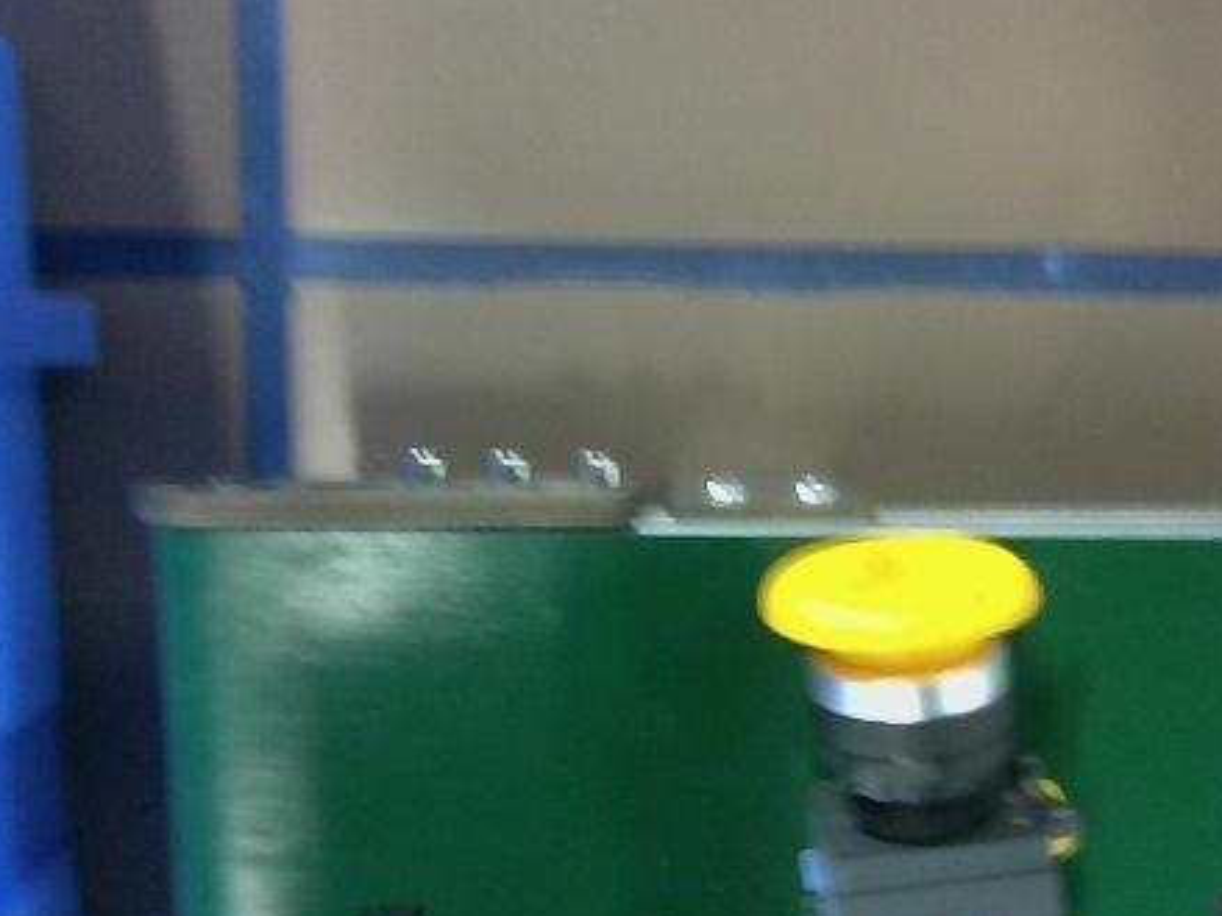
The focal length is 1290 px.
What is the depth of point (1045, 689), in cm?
20.9
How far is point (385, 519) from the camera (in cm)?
20.6
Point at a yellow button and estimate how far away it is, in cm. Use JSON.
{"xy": [883, 602], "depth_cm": 19.7}
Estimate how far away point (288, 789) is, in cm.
20.9
